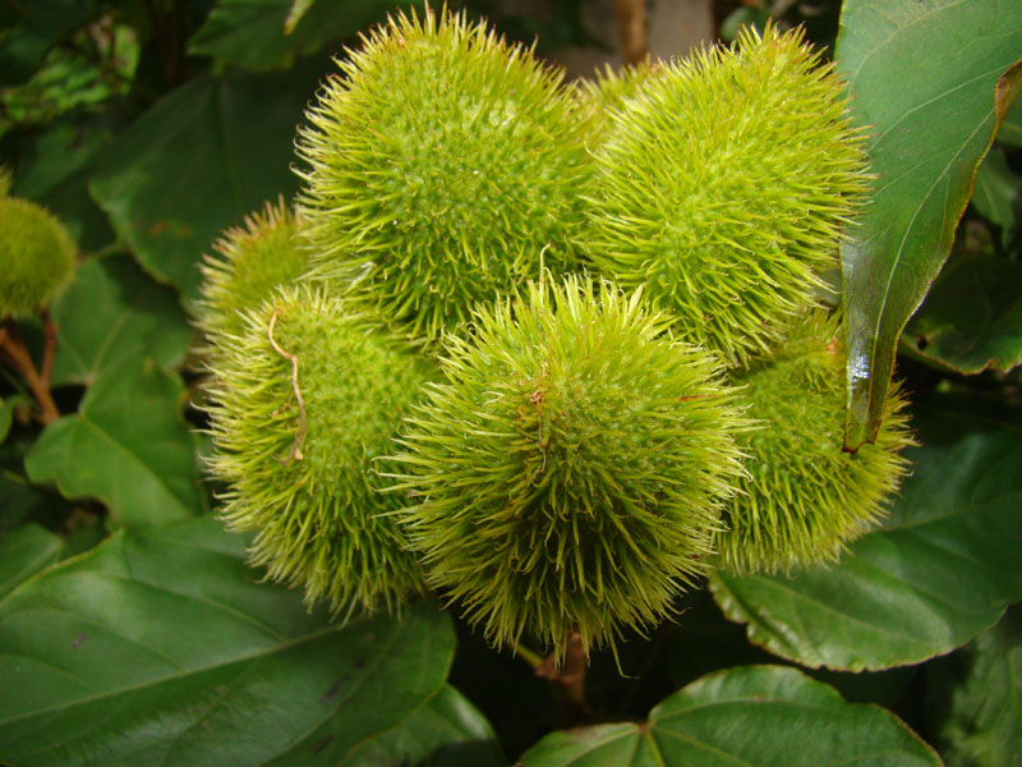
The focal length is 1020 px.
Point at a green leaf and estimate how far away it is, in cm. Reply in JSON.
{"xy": [210, 171], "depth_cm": 17.5}
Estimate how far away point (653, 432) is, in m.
0.10
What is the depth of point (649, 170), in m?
0.11
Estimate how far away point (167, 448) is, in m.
0.15
